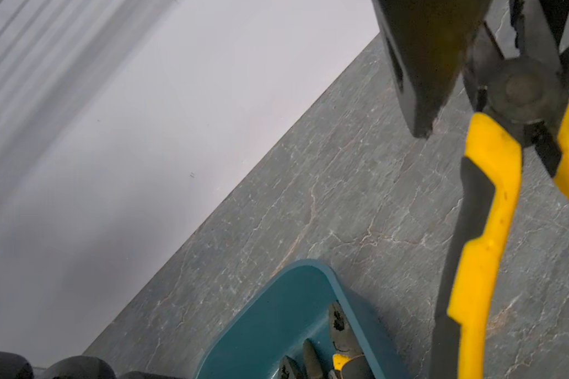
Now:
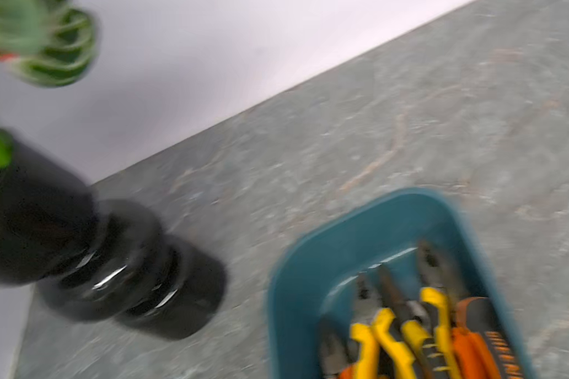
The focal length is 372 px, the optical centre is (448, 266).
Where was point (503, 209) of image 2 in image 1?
[407, 245]
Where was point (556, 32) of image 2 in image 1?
hidden
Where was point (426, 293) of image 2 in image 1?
[336, 360]
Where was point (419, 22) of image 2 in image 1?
[319, 94]
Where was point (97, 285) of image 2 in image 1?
out of view
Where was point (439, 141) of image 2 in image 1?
[345, 199]
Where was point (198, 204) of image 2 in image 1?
[167, 331]
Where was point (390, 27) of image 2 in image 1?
[295, 109]
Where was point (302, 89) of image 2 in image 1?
[236, 194]
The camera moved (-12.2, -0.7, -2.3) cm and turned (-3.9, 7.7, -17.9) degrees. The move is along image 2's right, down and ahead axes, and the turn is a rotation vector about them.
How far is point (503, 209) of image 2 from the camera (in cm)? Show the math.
Same point in image 1: (407, 245)
Lens distortion: small
Without the rotation = (407, 245) rotated by (3.9, -7.7, 17.9) degrees = (368, 199)
Shift in x = 368 - 503 = -135 px
Pixels from centre = 368 - 448 = -80 px
Depth = (focal length * move right - pixels from centre * move ahead) / shift = (372 * (-12.2) - (-80) * (-2.3)) / (-135) = (-4538.4 - 184) / (-135) = -4722.4 / (-135) = 35.0 cm
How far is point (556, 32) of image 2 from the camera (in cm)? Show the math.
Same point in image 1: hidden, so can't triangulate
Depth by eye: about 42.8 cm
